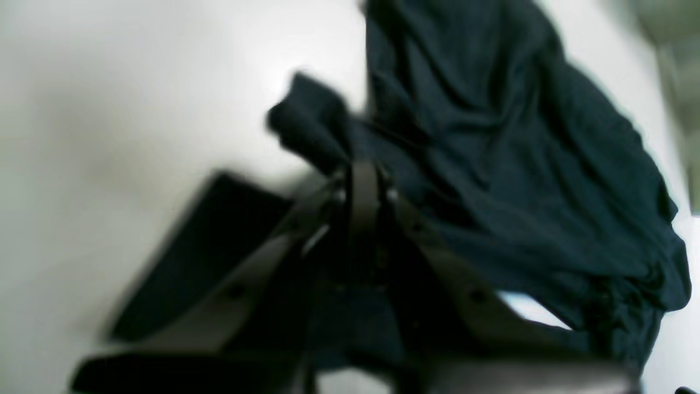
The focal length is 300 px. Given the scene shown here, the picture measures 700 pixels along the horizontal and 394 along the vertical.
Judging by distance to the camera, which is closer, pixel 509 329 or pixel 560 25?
pixel 509 329

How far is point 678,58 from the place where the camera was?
0.624 metres

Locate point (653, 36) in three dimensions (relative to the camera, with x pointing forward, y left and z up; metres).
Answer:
(0.571, -0.586, 0.323)

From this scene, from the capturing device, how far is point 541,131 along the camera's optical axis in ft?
0.954

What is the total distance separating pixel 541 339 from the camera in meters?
0.053

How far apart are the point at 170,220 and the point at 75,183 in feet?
0.139

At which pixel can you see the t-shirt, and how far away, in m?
(519, 164), 0.261 m

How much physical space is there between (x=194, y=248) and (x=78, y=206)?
0.053 metres

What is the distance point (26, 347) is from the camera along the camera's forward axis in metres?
0.122

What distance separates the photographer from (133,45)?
15.2 centimetres

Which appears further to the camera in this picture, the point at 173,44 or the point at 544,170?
the point at 544,170

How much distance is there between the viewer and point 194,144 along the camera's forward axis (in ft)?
0.529

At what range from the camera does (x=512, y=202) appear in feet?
0.802

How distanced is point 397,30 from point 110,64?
0.599 feet

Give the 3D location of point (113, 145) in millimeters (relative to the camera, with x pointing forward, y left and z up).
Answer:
(144, 119, 27)

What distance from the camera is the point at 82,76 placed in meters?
0.141

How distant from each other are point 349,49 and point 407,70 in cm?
4.5

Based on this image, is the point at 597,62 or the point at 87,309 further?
the point at 597,62
